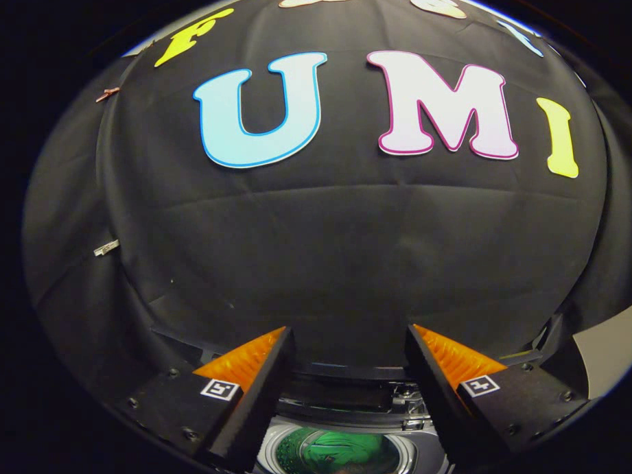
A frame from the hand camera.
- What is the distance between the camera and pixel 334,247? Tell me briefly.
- Maybe 20.0 inches.
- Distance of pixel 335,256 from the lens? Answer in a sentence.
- That's 20.4 inches.
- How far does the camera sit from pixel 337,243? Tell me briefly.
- Around 19.8 inches.
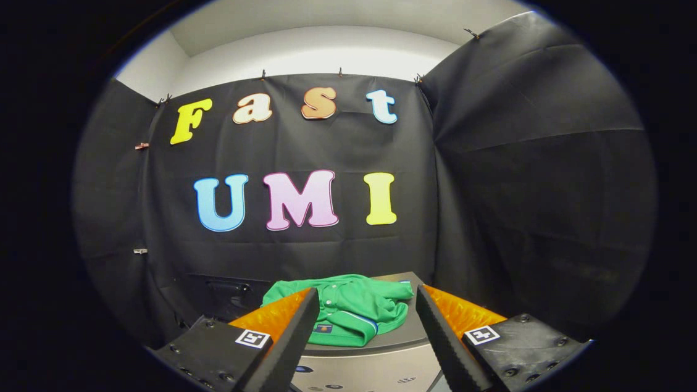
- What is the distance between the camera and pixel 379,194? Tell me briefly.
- Maybe 42.1 inches.
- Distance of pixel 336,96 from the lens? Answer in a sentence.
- That's 42.0 inches.
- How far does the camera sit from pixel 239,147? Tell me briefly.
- Around 36.9 inches.
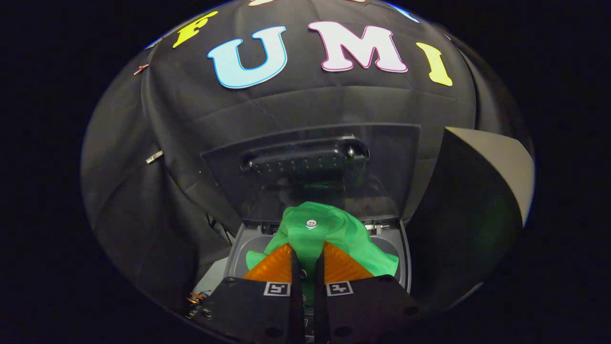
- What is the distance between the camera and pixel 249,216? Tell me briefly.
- Maybe 12.8 inches.
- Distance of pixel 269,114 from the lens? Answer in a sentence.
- That's 20.5 inches.
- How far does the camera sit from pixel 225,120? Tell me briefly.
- Around 20.4 inches.
